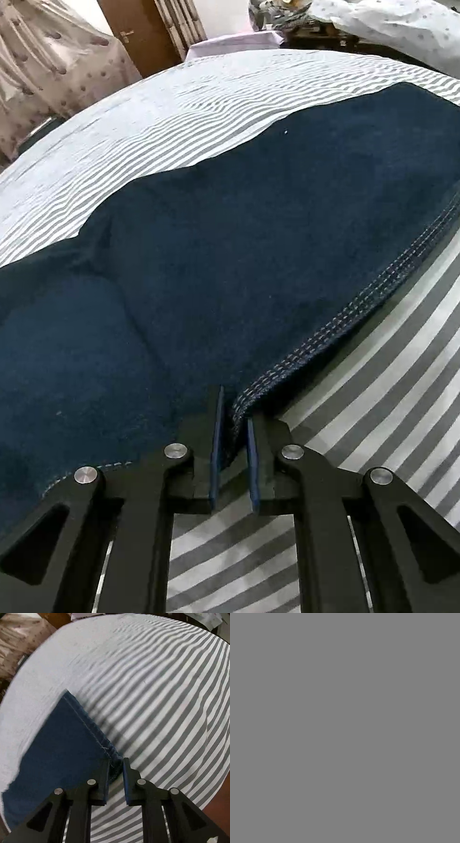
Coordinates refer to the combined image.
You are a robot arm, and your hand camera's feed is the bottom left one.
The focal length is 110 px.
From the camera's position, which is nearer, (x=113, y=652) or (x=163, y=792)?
(x=163, y=792)

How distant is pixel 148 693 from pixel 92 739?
10.8cm

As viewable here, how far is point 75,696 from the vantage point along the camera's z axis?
8.02 inches

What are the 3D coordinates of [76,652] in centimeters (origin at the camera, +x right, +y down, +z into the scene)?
(-12.2, -24.3, 27.1)

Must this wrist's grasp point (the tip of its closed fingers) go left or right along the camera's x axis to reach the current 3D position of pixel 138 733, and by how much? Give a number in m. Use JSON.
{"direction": "right", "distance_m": 0.030}

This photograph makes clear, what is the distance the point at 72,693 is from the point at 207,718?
24.9 cm

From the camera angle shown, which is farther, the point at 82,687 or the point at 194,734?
the point at 82,687

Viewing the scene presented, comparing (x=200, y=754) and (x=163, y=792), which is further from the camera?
(x=200, y=754)

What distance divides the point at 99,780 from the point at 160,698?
13.6cm

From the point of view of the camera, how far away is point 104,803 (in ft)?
0.193

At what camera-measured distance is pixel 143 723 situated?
0.484ft

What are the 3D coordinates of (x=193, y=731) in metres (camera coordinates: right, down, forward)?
(0.107, 0.003, 0.121)

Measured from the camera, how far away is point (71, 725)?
168 mm

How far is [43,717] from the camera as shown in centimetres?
22.4

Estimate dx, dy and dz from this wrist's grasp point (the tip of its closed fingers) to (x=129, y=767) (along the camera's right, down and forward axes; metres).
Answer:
(0.011, -0.006, -0.033)

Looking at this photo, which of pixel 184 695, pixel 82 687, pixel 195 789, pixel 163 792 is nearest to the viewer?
pixel 163 792

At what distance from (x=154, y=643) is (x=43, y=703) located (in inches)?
12.35

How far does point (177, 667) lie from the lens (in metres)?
0.153

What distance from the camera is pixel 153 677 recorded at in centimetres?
16.3

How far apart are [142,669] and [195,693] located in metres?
0.100

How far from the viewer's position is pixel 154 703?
150mm

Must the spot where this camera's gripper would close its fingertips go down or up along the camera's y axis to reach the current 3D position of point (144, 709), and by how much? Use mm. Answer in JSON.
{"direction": "up", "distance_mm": 70}

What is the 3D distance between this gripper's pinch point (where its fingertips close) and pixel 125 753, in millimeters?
21

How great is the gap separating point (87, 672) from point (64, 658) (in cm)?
18.1

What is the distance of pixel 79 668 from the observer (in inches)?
9.06

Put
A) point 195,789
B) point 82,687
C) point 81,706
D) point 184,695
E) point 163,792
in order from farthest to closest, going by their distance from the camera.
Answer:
1. point 82,687
2. point 81,706
3. point 184,695
4. point 195,789
5. point 163,792

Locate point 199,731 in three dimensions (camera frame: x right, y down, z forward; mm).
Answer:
(116, 4, 118)
